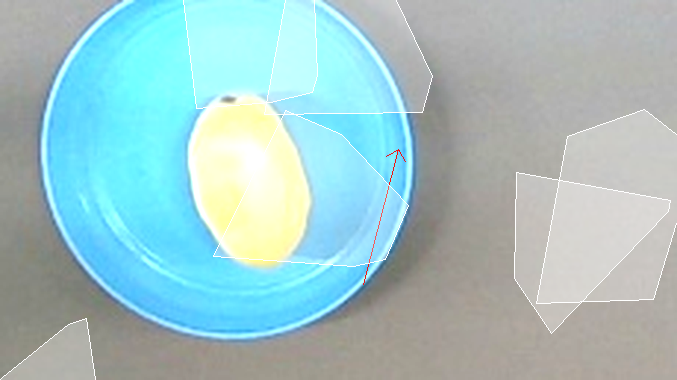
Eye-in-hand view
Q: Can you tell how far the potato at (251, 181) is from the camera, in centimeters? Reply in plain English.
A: I'd estimate 55.7 cm.
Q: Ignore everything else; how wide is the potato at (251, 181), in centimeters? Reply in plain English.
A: Approximately 5.6 cm.
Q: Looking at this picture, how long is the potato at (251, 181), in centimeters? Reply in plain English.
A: Somewhere around 8.9 cm.
